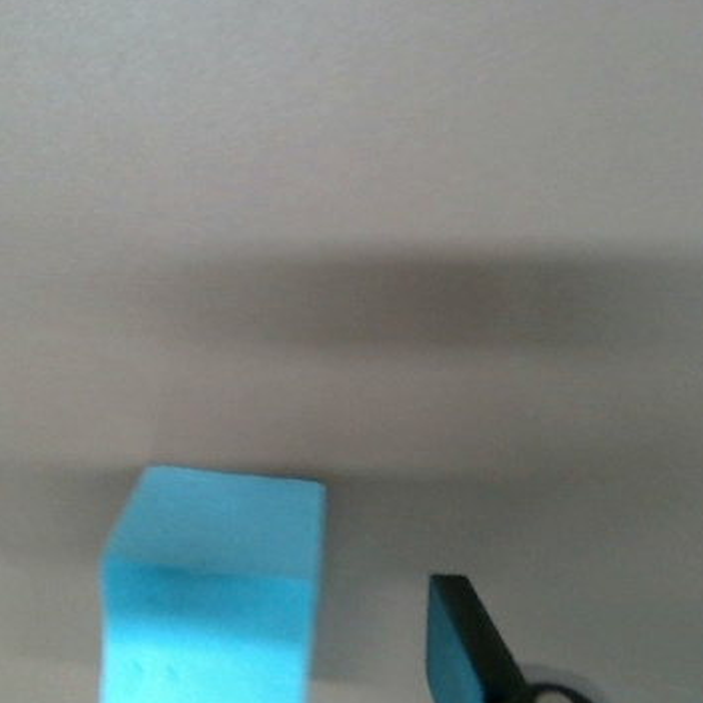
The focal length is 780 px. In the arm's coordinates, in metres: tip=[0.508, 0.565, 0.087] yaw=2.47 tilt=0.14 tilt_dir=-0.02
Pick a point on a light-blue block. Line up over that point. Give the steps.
Light-blue block: pixel (210, 558)
Going straight down, the gripper lands at: (253, 434)
Gap right in the picture ≈ -0.008 m
Gap up in the picture ≈ -0.019 m
Picture right, in the arm's axes = (cos(yaw), sin(yaw)) = (cos(2.47), sin(2.47)) = (-0.783, 0.622)
Picture up, in the arm's axes = (-sin(yaw), cos(yaw)) = (-0.622, -0.783)
Move = gap right × picture right + gap up × picture up = -0.008 × (-0.783, 0.622) + (-0.019) × (-0.622, -0.783) = (0.018, 0.010) m
New position = tip + move = (0.508, 0.565) + (0.018, 0.010) = (0.526, 0.575) m
Length of the move = √(0.018² + 0.010²) = 0.021 m
Lined up to begin with (within 0.02 m)? 0.021 ≥ 0.02, so no
